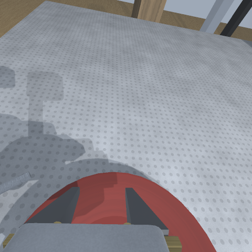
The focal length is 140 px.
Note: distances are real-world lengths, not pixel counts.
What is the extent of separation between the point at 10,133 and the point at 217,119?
38.8cm

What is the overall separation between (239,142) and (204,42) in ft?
1.748

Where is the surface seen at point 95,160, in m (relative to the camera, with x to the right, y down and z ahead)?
(-0.044, 0.049, 0.202)

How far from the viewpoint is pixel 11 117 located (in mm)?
212

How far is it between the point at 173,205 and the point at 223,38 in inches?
34.23

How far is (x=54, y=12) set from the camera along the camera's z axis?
0.522 metres

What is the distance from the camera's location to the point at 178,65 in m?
0.445

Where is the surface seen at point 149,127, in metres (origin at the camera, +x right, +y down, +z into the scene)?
(0.042, 0.004, 0.264)

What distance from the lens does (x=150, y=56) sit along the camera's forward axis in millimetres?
446

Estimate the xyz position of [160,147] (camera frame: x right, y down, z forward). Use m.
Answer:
(0.056, 0.036, 0.242)

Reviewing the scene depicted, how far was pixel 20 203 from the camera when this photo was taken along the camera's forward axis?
0.494 feet

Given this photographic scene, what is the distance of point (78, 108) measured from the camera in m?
0.255

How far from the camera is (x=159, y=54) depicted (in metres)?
0.468

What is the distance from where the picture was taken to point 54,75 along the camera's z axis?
0.973 ft

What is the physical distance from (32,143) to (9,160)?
1.34 inches

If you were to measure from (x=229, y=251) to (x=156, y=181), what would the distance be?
106mm

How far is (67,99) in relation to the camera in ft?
0.859
